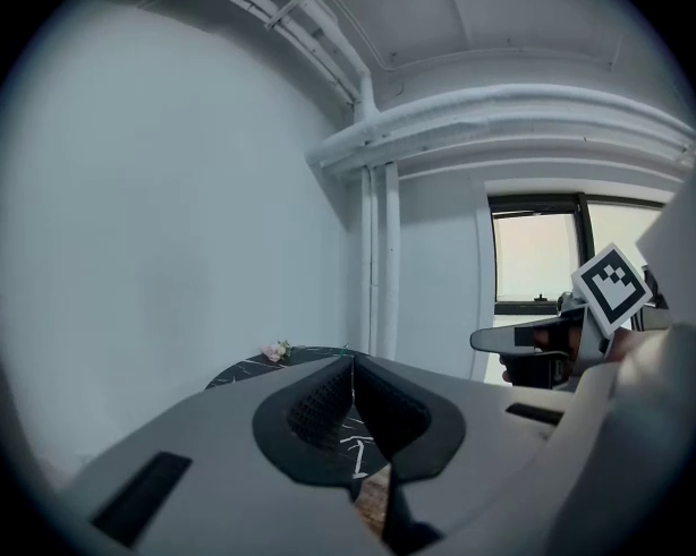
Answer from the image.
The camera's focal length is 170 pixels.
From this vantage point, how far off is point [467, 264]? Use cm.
Approx. 108.0 centimetres

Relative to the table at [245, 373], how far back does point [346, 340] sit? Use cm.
Approx. 91.7 centimetres

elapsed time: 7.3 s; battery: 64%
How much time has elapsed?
7.3 seconds

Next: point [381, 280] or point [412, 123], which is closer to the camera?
Point [412, 123]

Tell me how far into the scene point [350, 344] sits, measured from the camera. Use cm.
Approx. 159.9 centimetres

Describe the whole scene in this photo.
A wide-angle camera on a gripper looks out over a dark, marble-patterned table in a white room, with a small pink flower near the table's edge. White pipes run along the ceiling and down the corner, and there is a dark-framed window on the right. A second gripper-like device carrying a black and white marker is in front of the window.

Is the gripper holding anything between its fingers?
No object can be seen held between the gripper's dark fingertips.

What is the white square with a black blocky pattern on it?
It is a printed fiducial marker, the kind used for tracking by cameras.

